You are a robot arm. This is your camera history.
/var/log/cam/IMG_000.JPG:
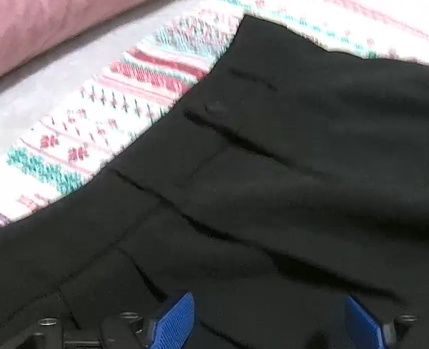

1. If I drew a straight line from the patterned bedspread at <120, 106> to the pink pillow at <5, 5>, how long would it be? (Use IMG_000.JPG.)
About 0.128 metres
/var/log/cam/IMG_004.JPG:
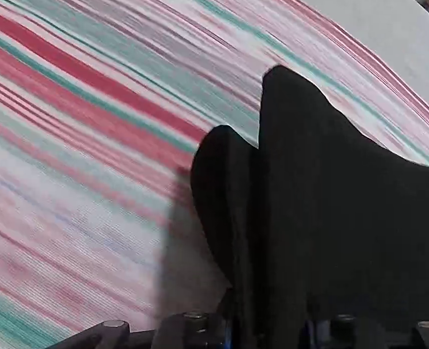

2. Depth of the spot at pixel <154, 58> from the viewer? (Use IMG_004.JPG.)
About 0.236 metres
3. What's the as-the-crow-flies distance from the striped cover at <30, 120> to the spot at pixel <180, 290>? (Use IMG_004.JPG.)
About 0.112 metres
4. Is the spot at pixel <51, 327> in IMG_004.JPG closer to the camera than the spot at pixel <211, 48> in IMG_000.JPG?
Yep
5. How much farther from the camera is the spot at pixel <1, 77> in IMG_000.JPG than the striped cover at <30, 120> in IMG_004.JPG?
0.133 metres
